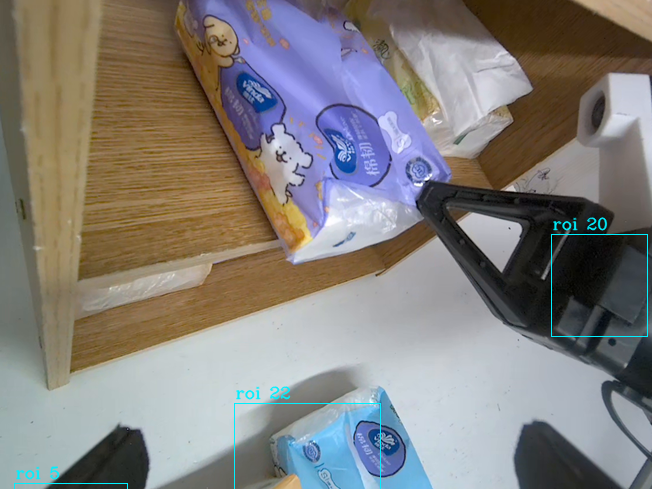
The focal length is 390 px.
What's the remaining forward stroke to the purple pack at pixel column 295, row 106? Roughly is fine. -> 124 mm
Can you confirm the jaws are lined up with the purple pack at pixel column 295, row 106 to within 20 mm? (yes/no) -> No
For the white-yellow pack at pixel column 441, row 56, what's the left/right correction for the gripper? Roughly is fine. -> Right 68 mm
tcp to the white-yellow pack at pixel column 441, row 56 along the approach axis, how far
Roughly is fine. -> 205 mm
